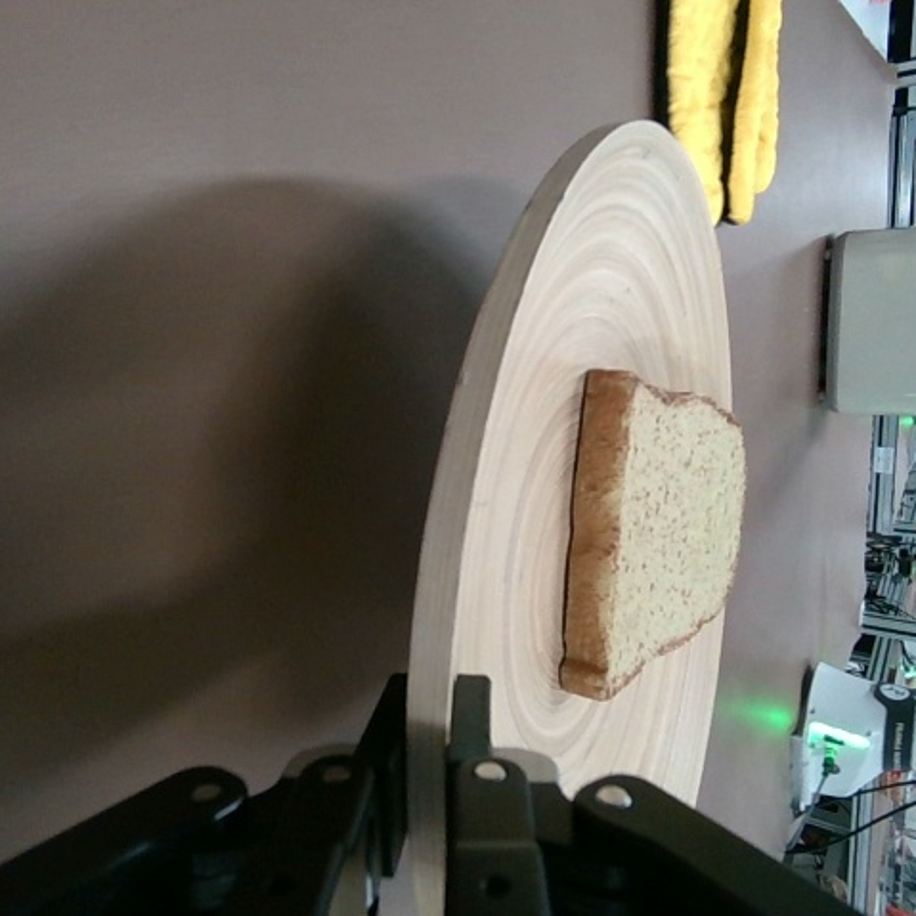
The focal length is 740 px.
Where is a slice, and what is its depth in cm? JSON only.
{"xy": [658, 488], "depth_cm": 27.8}
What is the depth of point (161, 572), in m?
0.199
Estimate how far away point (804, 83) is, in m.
0.803
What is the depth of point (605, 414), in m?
0.249
